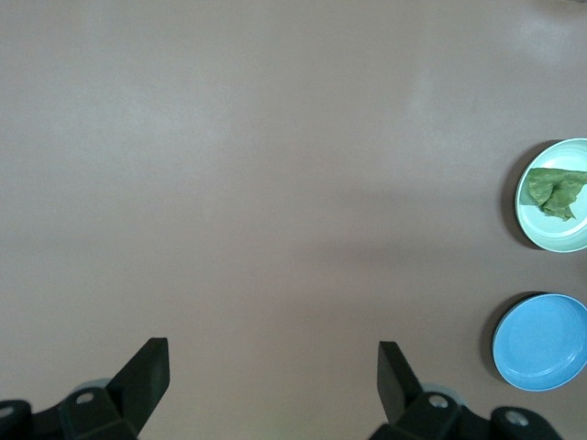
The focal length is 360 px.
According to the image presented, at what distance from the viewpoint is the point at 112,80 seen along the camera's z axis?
1.809ft

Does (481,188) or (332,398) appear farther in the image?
(332,398)

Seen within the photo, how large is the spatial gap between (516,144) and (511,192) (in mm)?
83

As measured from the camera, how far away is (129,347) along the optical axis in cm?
62.9

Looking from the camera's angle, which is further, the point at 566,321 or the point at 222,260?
the point at 566,321

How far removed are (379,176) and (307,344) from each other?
328mm

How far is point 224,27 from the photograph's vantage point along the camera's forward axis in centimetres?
55.0

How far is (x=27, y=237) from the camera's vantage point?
58.4cm

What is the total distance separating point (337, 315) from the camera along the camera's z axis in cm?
64.6

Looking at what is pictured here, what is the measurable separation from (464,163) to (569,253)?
27.3cm

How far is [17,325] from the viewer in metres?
0.608

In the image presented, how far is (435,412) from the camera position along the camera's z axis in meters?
0.100

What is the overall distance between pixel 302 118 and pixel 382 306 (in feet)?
1.189

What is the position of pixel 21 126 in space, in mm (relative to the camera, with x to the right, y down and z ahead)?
(-432, -153, 554)

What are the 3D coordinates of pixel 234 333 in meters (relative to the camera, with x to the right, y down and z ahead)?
(-0.111, 0.196, 0.638)

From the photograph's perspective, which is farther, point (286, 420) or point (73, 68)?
point (286, 420)

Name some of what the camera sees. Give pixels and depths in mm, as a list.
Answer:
- lettuce (553,192): 606 mm

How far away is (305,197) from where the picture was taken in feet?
1.982
